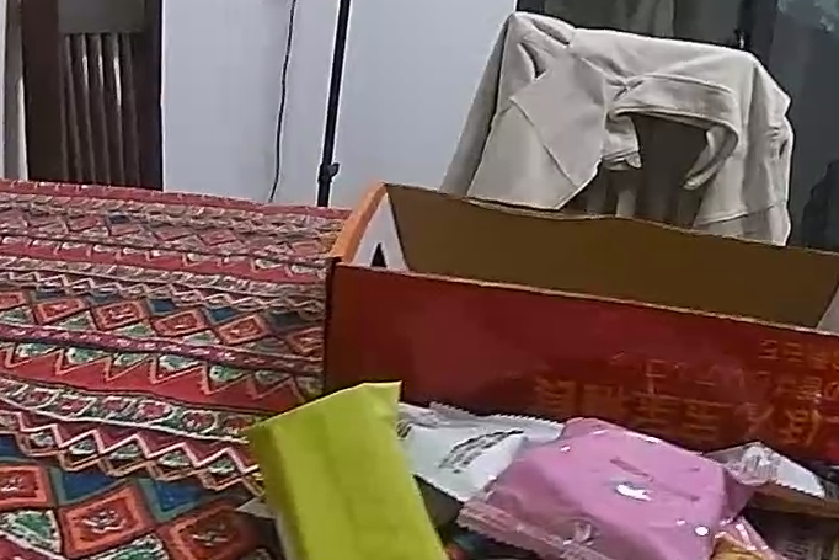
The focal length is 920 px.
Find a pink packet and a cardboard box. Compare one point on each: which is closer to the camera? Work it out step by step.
Pink packet: pixel (628, 515), depth ≈ 26.3 cm
Cardboard box: pixel (709, 342), depth ≈ 36.7 cm
Compare the depths: 26.3 < 36.7
Closer to the camera: pink packet
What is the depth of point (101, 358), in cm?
42.3
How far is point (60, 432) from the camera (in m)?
0.346
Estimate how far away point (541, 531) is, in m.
0.267
